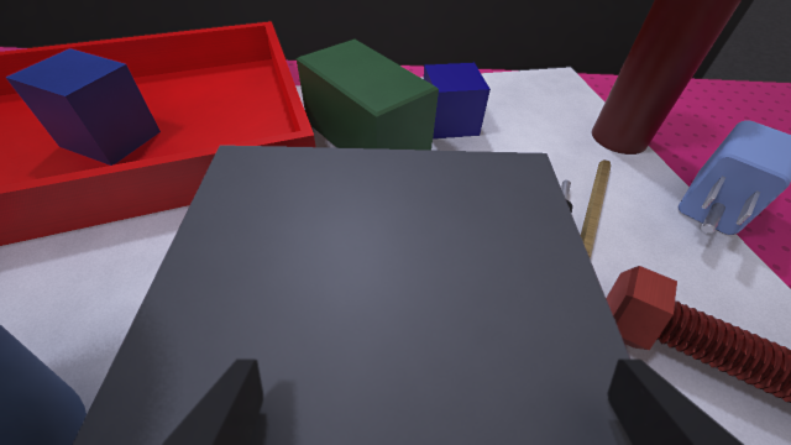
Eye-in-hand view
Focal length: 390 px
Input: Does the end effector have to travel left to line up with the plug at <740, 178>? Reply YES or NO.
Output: NO
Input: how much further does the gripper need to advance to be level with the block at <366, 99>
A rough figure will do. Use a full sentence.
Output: Along the gripper's pointing direction, the block at <366, 99> lies ahead of the fingertips by 11 cm.
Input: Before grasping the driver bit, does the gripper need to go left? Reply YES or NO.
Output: NO
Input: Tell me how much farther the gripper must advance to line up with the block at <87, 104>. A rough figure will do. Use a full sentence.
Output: Depth-wise, along the approach, the block at <87, 104> lies in front of the fingers by 12 cm.
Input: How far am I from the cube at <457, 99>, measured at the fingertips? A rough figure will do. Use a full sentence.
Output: Measured from the fingertips, the cube at <457, 99> is 15 cm away.
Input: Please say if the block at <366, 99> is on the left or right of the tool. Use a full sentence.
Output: With respect to the fingers, the block at <366, 99> is located on the left.
